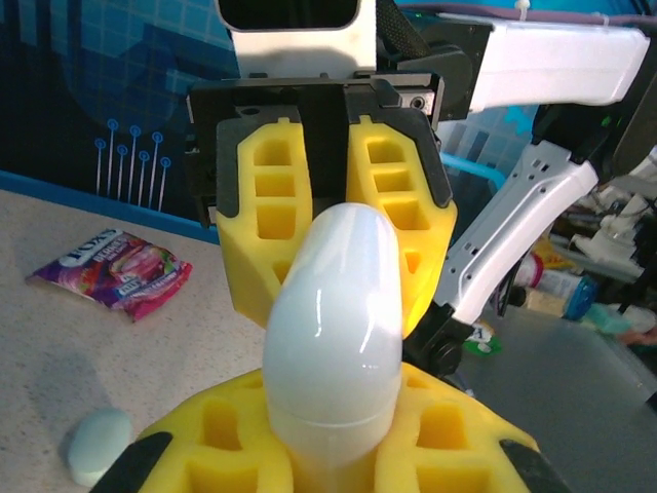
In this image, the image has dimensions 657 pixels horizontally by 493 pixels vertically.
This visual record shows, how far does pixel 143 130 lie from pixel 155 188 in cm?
10.1

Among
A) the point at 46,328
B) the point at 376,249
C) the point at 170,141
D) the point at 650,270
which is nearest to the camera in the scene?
the point at 376,249

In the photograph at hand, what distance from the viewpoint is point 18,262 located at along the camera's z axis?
502mm

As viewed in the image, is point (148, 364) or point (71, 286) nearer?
point (148, 364)

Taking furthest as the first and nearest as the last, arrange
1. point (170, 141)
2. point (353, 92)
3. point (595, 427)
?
1. point (170, 141)
2. point (595, 427)
3. point (353, 92)

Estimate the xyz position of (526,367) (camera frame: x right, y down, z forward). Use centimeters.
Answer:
(31.5, 19.3, 63.3)

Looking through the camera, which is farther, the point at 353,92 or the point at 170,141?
the point at 170,141

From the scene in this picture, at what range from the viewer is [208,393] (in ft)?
0.23

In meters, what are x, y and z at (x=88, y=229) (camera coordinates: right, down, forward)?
(-0.366, -0.025, 0.605)

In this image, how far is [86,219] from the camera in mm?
627

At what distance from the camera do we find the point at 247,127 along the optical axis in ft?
0.39

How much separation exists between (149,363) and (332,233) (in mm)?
428

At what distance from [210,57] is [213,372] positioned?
0.46 metres

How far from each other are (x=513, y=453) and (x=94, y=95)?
75.3 cm

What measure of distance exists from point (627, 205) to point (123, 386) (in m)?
1.34

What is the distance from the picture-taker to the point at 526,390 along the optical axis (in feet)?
1.91

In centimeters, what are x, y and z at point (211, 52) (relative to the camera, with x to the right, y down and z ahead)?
(-17.8, -29.6, 60.8)

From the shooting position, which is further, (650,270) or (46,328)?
(650,270)

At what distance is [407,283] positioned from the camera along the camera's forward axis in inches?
3.82

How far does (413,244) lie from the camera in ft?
0.33

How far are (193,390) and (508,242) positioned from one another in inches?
14.14

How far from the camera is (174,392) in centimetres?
41.2

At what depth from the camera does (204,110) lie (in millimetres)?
136
